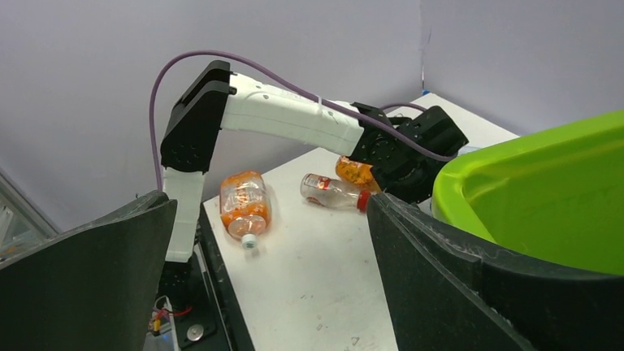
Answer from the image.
Q1. Would the small orange bottle at (244, 201) make it through a 7 cm-wide passage? True or false?
A1. false

Q2. Which would the camera see as farther away: the lime-green bin at (529, 192) or the small orange bottle at (244, 201)?
A2. the small orange bottle

